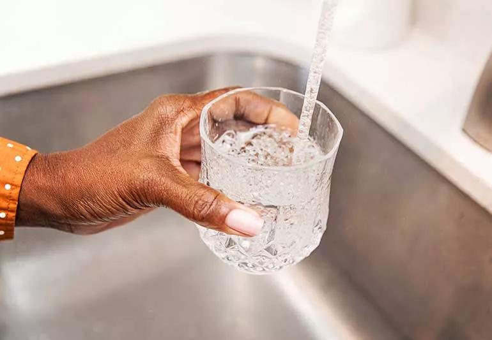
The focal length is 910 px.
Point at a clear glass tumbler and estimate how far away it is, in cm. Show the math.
Location: (270, 187)
Opposite edges: (268, 87), (273, 271)
Span in the image = √((273 - 268)² + (271 - 87)²) = 184 px
Physical span ≈ 10.5 cm
Distance = focal length × physical span / span in the image = 910 × 10.5 / 184 = 51.9 cm
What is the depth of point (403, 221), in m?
0.65
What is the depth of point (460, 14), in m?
0.70
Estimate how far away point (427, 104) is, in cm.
64.2
